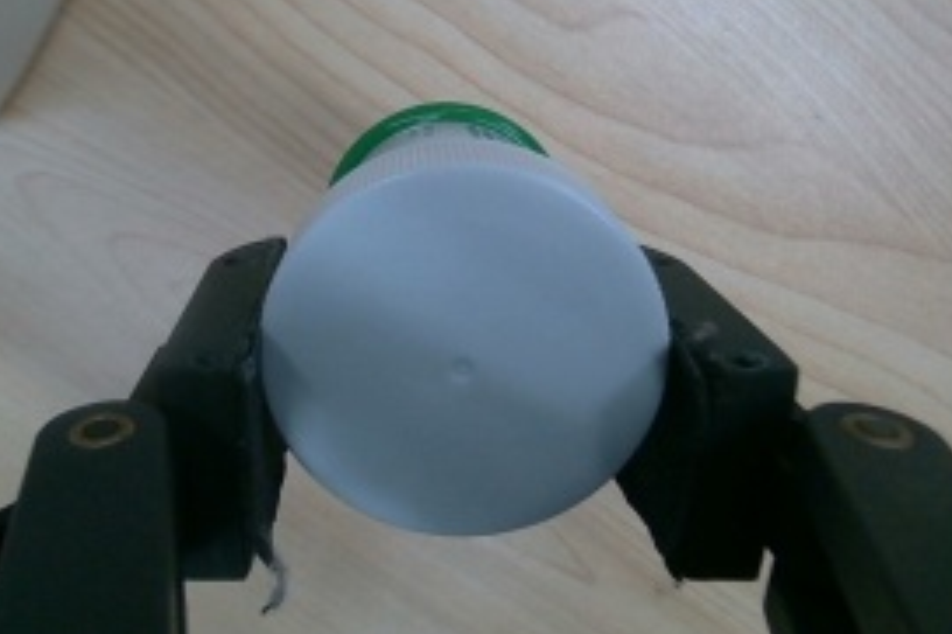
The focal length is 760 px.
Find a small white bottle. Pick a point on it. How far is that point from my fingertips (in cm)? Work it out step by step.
Where the fingertips would meet: pixel (440, 303), depth ≈ 11.2 cm
Small white bottle: pixel (467, 327), depth ≈ 8.1 cm
Forward = object depth - fingertip depth = 8.1 - 11.2 = -3.1 cm
Right of the fingertips ≈ 0.0 cm
Down from the fingertips ≈ 0.1 cm
Straight-line distance = √(forward² + right² + down²) = √((-3.1)² + 0.0² + 0.1²) = 3.1 cm
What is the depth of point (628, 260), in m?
0.080
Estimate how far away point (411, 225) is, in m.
0.080
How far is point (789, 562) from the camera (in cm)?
7.3
